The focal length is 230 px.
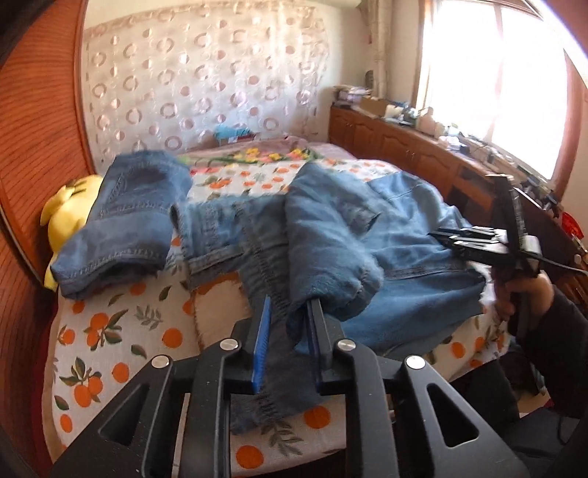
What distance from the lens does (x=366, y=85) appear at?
170.7 centimetres

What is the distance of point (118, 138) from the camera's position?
132.0cm

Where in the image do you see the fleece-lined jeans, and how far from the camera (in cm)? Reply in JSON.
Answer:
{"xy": [331, 235], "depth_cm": 15.9}

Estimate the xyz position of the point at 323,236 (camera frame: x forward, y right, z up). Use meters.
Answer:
(0.156, 0.024, 0.007)

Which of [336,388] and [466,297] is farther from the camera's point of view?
[466,297]

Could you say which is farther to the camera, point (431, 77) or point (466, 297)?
point (431, 77)

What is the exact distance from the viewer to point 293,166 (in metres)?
0.429

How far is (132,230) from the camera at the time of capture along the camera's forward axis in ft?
0.617

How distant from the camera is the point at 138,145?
1459mm

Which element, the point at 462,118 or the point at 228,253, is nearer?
the point at 228,253

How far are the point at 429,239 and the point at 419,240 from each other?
1.9 centimetres

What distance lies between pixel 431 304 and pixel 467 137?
1.633 meters

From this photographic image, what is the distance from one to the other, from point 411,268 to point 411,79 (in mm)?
1985

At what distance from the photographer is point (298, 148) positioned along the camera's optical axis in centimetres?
137.9

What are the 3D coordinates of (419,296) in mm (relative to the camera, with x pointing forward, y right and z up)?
(163, 109, -42)

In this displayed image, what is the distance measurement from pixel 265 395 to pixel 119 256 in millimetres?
168

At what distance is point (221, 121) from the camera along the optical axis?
168.9cm

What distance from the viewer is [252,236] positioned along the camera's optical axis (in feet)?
0.670
